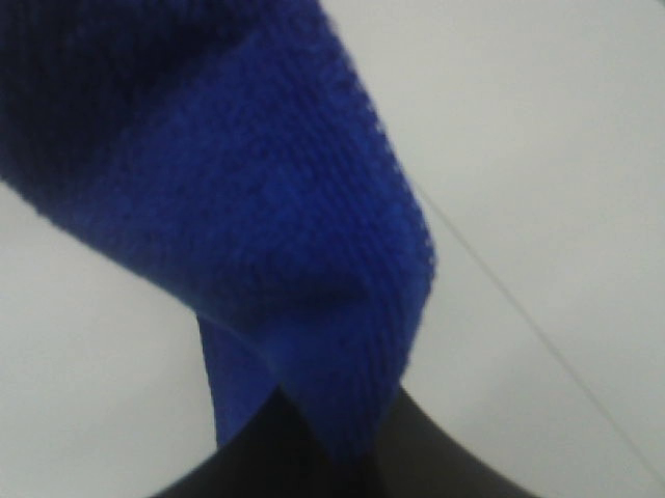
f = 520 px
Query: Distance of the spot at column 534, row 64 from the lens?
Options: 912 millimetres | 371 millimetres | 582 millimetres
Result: 582 millimetres
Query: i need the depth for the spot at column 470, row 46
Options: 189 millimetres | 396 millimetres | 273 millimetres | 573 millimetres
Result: 573 millimetres
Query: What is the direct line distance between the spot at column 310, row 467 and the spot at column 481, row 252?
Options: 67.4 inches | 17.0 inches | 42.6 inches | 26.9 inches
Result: 17.0 inches
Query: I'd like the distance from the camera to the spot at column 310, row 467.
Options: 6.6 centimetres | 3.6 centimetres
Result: 6.6 centimetres
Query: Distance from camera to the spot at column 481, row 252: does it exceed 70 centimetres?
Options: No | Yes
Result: No
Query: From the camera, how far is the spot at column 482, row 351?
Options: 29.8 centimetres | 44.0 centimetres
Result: 44.0 centimetres
